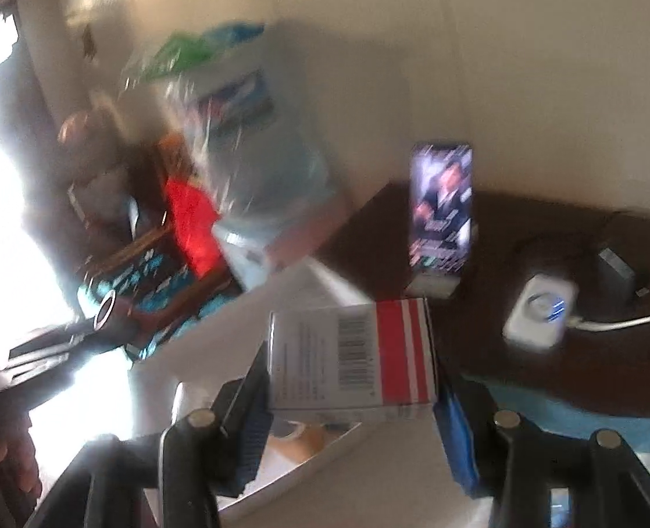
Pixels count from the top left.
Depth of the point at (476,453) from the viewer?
Depth: 66mm.
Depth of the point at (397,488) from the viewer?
Depth: 256mm.
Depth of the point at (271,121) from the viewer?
Depth: 678mm.
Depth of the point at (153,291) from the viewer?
Depth: 1443mm.
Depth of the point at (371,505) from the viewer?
Depth: 250mm.
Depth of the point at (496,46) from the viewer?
Depth: 437mm.
